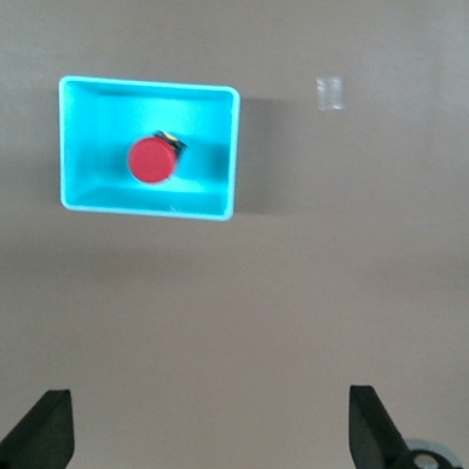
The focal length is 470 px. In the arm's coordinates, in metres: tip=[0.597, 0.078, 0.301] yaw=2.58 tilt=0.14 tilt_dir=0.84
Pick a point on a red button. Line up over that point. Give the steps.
Red button: pixel (151, 158)
Going straight down, the gripper lands at: (240, 213)
Gap right in the image ≈ -0.068 m
Gap up in the image ≈ 0.063 m
Image right, in the arm's axes = (cos(yaw), sin(yaw)) = (cos(2.58), sin(2.58)) = (-0.846, 0.533)
Image up, in the arm's axes = (-sin(yaw), cos(yaw)) = (-0.533, -0.846)
Move = gap right × image right + gap up × image up = -0.068 × (-0.846, 0.533) + 0.063 × (-0.533, -0.846) = (0.024, -0.090) m
New position = tip + move = (0.597, 0.078) + (0.024, -0.090) = (0.621, -0.012) m
Distance to move = √(0.024² + (-0.090)²) = 0.093 m
Lined up to begin with (within 0.02 m)? 0.093 ≥ 0.02, so no
